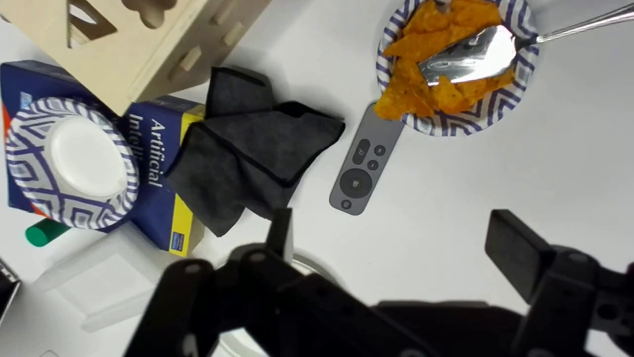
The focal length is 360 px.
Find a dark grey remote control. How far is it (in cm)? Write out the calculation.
Position in the image: (377, 135)
Endpoints: (348, 152), (384, 168)
Apparent size = √((384 - 348)² + (168 - 152)²) = 39 px
Physical size ≈ 4.6 cm
Depth = focal length · physical size / apparent size = 360 · 4.6 / 39 = 42.5 cm
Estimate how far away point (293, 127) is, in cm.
38.4
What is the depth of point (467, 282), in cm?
48.0
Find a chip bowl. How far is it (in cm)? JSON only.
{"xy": [463, 124], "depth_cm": 37.2}
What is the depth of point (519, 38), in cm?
34.3
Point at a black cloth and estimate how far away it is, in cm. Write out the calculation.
Position in the image: (251, 148)
Endpoints: (209, 228), (276, 103)
Apparent size = √((276 - 209)² + (228 - 103)²) = 142 px
Physical size ≈ 16.4 cm
Depth = focal length · physical size / apparent size = 360 · 16.4 / 142 = 41.6 cm
